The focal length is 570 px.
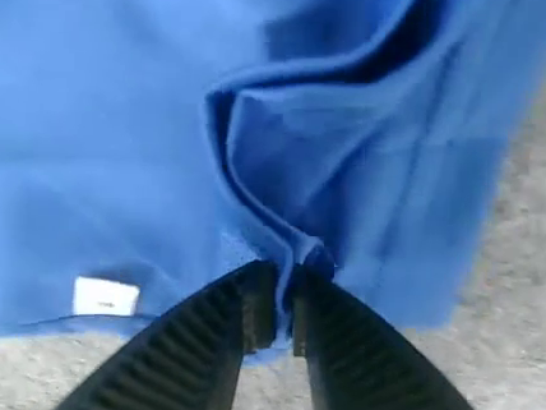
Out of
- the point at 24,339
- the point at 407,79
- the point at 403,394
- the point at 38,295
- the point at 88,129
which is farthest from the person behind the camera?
the point at 24,339

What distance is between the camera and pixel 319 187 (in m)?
0.136

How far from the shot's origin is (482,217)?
14.1 centimetres

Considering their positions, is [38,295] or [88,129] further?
[38,295]

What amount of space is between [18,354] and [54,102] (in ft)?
0.351

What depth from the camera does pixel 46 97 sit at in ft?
0.450

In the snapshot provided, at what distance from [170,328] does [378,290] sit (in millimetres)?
65

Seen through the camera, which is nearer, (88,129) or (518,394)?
(88,129)

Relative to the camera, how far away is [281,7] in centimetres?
11.5

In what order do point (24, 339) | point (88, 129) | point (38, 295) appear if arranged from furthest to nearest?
point (24, 339) → point (38, 295) → point (88, 129)

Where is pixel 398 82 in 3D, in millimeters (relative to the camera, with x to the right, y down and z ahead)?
(26, -25, 115)

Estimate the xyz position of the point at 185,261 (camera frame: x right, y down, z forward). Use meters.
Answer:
(-0.024, 0.015, 0.159)

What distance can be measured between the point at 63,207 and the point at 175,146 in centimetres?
3.8

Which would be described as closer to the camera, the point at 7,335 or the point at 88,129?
the point at 88,129

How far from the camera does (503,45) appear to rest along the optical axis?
0.358 feet

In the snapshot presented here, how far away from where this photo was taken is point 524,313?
0.160m

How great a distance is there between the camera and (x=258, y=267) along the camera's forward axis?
0.132m

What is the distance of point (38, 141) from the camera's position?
0.145 m

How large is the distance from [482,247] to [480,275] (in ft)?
0.034

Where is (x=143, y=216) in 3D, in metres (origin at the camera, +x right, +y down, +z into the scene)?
(-0.034, 0.003, 0.153)

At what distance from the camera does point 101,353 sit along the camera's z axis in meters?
0.195

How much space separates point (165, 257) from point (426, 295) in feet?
0.235

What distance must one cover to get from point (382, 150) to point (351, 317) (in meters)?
0.039
